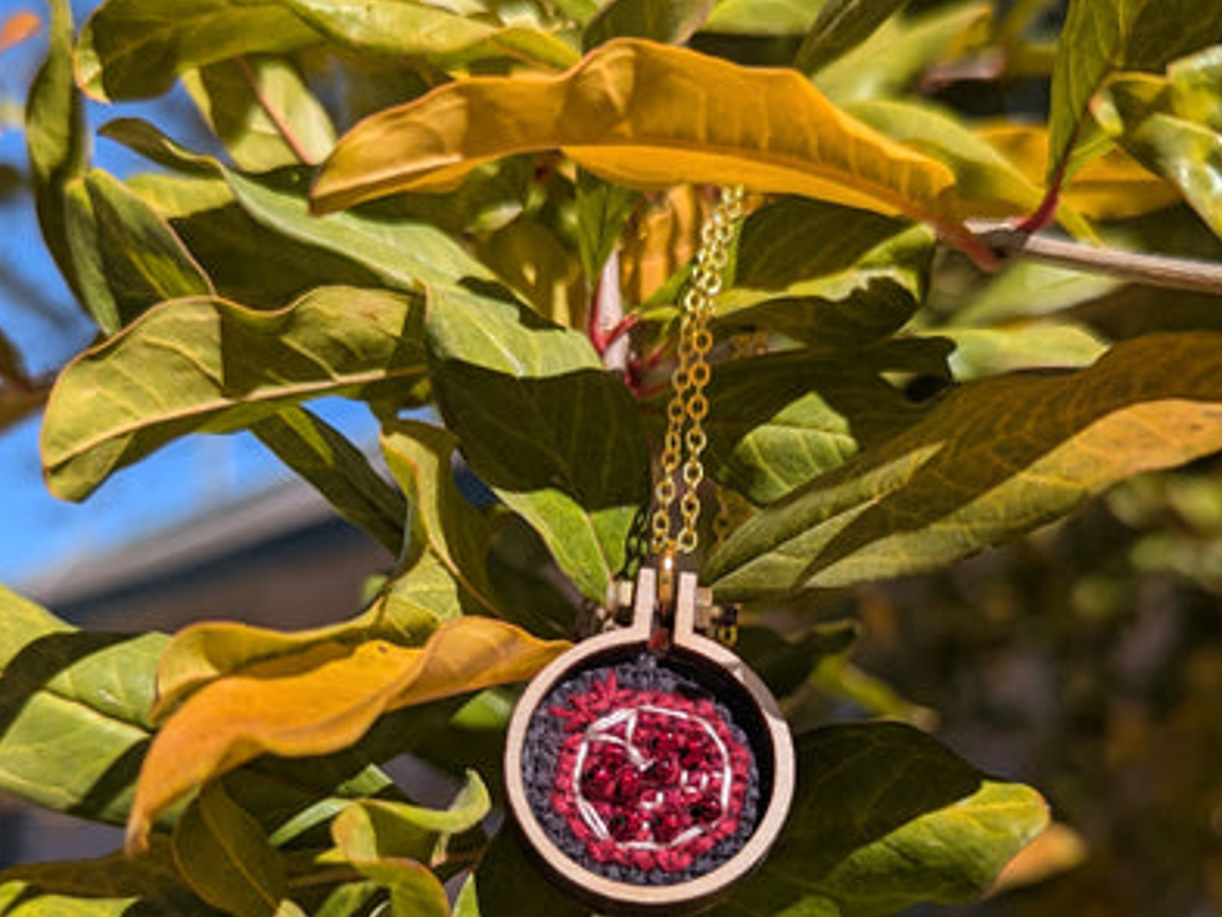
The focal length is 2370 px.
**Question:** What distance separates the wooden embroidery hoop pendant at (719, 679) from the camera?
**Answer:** 23.9 cm

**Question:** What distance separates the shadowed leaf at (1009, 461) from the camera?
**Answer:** 21.9 cm

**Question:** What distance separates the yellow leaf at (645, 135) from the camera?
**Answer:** 21.3 cm

